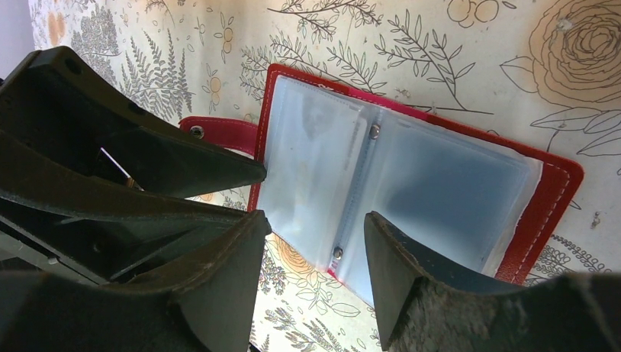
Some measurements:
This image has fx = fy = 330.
Find the distance between point (284, 56) and the camera. Report lengths in centimetres. Roughly is fine. Write numbers in words.
nineteen centimetres
Identify the one closer to the camera: point (33, 65) or point (547, 270).
point (547, 270)
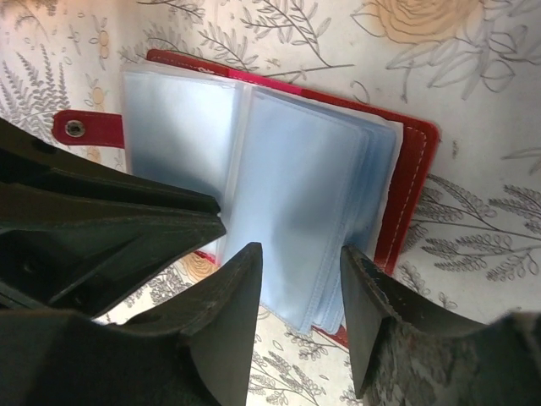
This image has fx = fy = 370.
Find the distance between point (149, 26) and the camera. Report lengths in centimetres. Roughly is fine. Write numbers in words.
twenty-one centimetres
Identify the one closer to the camera: point (523, 77) or point (41, 299).
point (523, 77)
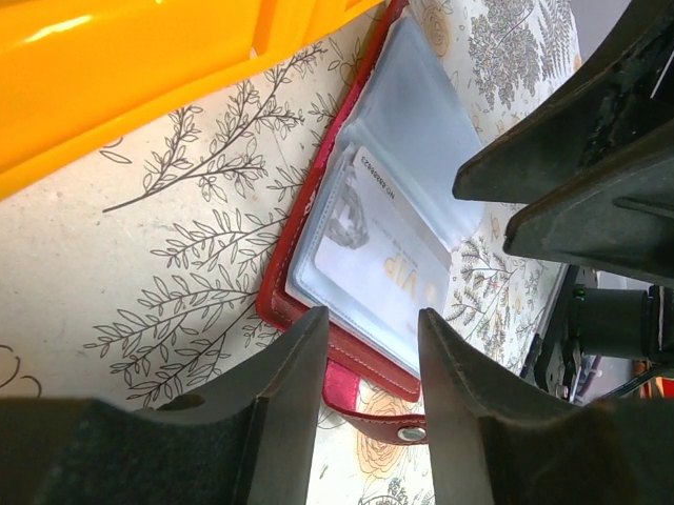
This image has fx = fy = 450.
Find the distance between point (376, 220) and the camera. Report lengths in centimetres. Roughly is fine. Write numbers in words.
eighteen centimetres
Identify the one closer to the camera: point (246, 113) or point (451, 383).
point (451, 383)
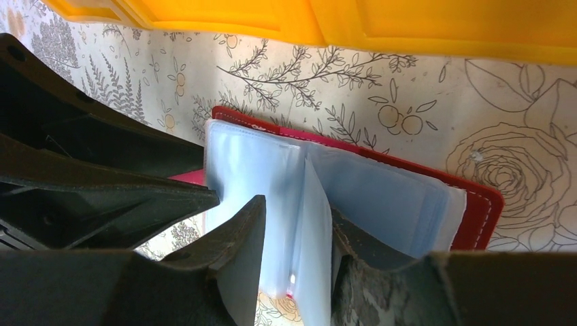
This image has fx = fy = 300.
Find the distance between point (186, 110) and the camera. Report lengths in centimetres. Roughly is fine. Write numbers in words.
twenty-one centimetres
Identify the one closer to the camera: point (531, 41) or point (551, 168).
point (531, 41)
